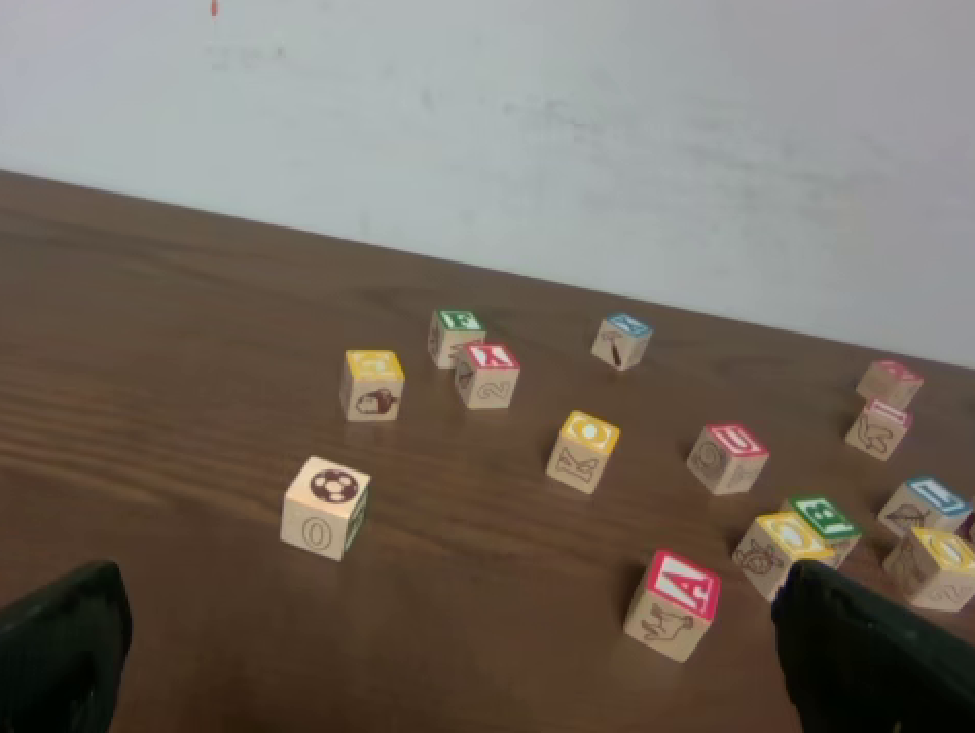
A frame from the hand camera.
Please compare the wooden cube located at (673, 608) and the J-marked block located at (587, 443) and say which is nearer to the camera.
wooden cube
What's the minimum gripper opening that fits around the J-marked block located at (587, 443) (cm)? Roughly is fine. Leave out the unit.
3
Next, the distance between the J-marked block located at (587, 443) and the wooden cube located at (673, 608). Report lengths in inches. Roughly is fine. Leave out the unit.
4
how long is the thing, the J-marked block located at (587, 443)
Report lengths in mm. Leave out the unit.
41
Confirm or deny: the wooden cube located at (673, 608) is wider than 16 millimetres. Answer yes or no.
yes
